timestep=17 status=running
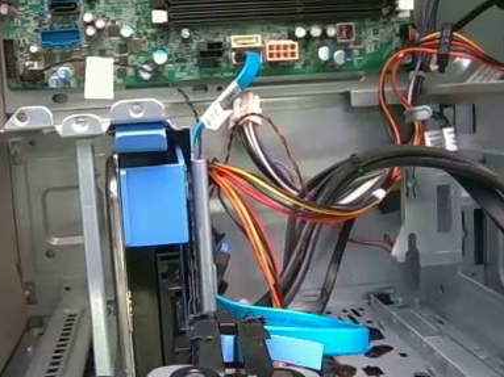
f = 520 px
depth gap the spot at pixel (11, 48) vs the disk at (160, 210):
108 mm.
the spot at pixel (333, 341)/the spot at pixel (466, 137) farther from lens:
The spot at pixel (466, 137).
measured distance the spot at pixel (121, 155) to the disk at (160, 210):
22 mm.
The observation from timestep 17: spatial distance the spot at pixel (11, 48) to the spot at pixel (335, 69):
192 mm.
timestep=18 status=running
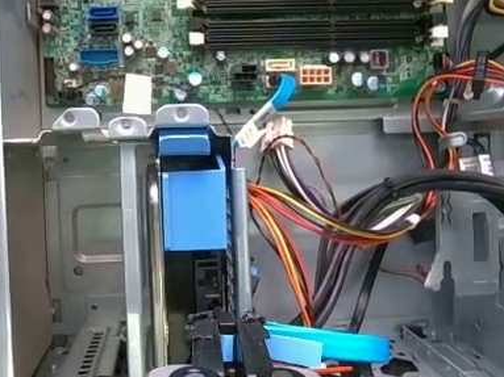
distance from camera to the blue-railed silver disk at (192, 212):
172 mm.
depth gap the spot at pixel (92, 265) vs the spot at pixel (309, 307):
51 mm.
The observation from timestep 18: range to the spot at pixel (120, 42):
299 mm.
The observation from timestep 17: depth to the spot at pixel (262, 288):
346 mm.
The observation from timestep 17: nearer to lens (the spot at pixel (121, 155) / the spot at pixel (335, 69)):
The spot at pixel (121, 155).
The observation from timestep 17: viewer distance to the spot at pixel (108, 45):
292 mm.
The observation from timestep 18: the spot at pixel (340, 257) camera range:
287 mm.
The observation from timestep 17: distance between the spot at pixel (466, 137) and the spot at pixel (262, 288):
152 mm.
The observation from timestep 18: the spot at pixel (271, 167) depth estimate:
328 mm.
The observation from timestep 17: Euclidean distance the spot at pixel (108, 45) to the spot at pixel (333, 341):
203 mm.
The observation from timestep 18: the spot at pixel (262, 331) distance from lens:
157 mm.
